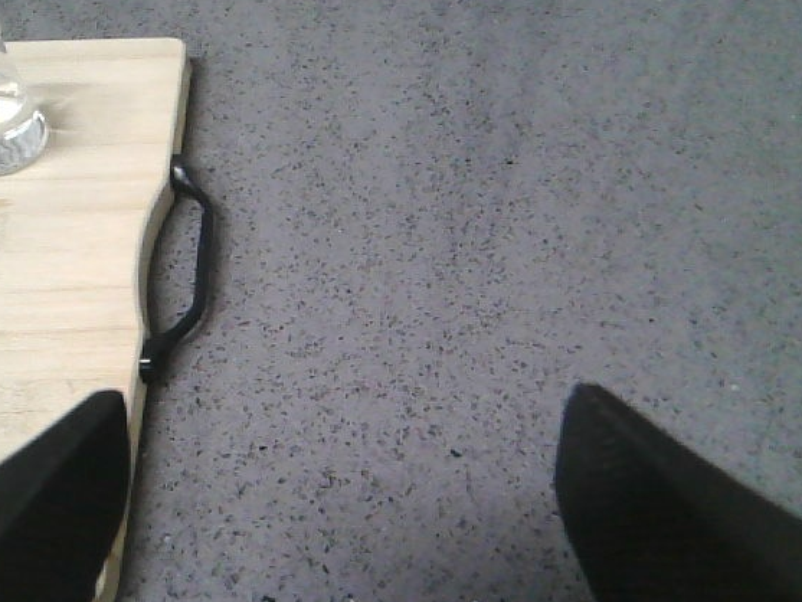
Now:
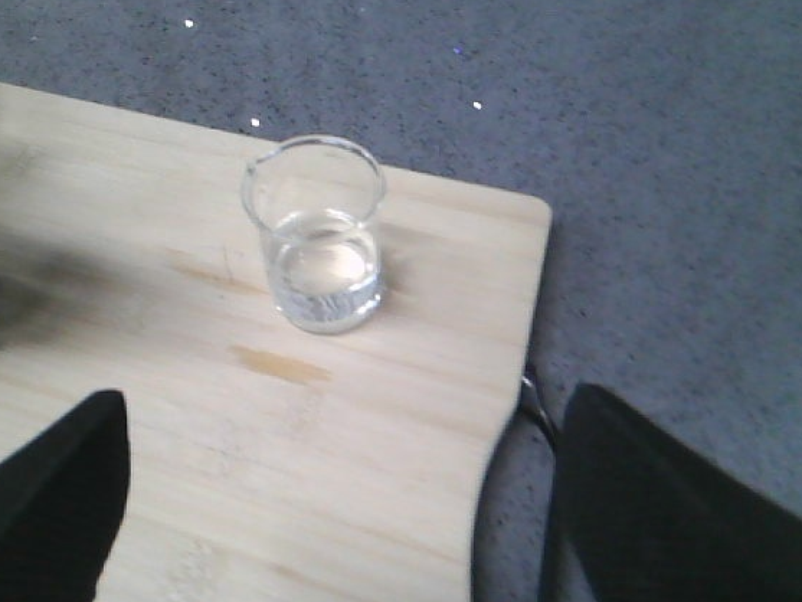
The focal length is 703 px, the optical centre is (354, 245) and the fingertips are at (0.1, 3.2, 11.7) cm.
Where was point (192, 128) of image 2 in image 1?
out of view
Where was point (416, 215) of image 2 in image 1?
[73, 71]
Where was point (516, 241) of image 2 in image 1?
[157, 72]
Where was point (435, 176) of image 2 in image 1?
[86, 39]
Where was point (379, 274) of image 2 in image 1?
[42, 119]
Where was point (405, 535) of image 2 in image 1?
[85, 283]
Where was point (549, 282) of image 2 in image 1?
[198, 101]
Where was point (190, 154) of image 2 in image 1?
out of view
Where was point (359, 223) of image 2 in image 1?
out of view
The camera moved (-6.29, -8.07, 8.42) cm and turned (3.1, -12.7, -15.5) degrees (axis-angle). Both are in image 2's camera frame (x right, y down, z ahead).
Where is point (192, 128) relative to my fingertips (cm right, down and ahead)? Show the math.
In image 1: out of view, so can't triangulate
Depth by eye ≈ 35.0 cm
Right of the camera = (x - centre x) · depth / focal length = (192 - 354) · 35.0 / 703 = -8.1 cm
Down from the camera = (y - centre y) · depth / focal length = (128 - 245) · 35.0 / 703 = -5.8 cm
From the fingertips = (right, down, depth) - fingertips = (-8.1, -5.8, 35.0) - (0.1, 3.2, 11.7) = (-8.2, -9.0, 23.3) cm
Is that point where the fingertips would close? no
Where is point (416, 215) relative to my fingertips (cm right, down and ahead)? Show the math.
In image 1: (73, 71)
Lens distortion: small
Corrected for the turn = (73, 71) rotated by (-3.1, 12.7, 15.5) degrees = (289, 75)
Disparity in y = 75 - 215 = -140 px
Pixels from centre = 75 - 245 = -170 px
Depth = (focal length · move down - pixels from centre · move ahead) / disparity = (703 · (-8.07) - (-170) · 8.42) / (-140) = (-5673.21 - (-1431.4)) / (-140) = -4241.81 / (-140) = 30.3 cm
Right of the camera = (x - centre x) · depth / focal length = (416 - 354) · 30.3 / 703 = 2.7 cm
Down from the camera = (y - centre y) · depth / focal length = (215 - 245) · 30.3 / 703 = -1.3 cm
From the fingertips = (right, down, depth) - fingertips = (2.7, -1.3, 30.3) - (0.1, 3.2, 11.7) = (2.6, -4.5, 18.6) cm
Is that point where the fingertips would close? no
